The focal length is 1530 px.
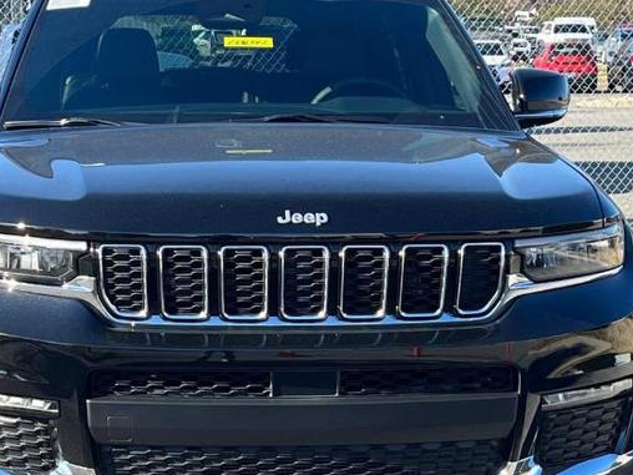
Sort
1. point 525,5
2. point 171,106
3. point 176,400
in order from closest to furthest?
1. point 176,400
2. point 171,106
3. point 525,5

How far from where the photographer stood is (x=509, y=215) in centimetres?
389

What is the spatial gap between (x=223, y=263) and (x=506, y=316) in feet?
2.35

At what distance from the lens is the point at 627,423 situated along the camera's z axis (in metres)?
4.05

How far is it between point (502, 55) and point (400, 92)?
64.6ft

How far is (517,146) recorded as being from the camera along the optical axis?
4754 millimetres

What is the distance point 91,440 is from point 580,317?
127cm

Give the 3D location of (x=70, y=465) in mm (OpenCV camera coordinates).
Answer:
(-604, 559, 3706)

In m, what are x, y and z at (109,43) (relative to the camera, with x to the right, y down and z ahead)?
(-0.73, -0.68, 5.35)

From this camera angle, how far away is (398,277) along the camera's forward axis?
3771 millimetres

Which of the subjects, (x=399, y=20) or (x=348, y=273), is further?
(x=399, y=20)

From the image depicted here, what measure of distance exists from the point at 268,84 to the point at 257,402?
1864mm

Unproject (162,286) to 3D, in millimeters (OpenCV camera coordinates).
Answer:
(-374, 118, 3693)

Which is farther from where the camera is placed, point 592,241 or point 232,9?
point 232,9

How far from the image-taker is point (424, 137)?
4.78m

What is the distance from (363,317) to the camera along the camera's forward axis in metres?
3.73

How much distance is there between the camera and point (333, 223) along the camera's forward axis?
378cm

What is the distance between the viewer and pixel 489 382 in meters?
3.79

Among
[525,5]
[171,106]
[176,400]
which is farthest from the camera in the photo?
[525,5]

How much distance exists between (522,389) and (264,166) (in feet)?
3.04

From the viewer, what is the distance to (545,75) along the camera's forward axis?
19.0 ft

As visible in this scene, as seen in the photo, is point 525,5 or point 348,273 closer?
point 348,273

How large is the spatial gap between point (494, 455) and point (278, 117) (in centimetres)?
160
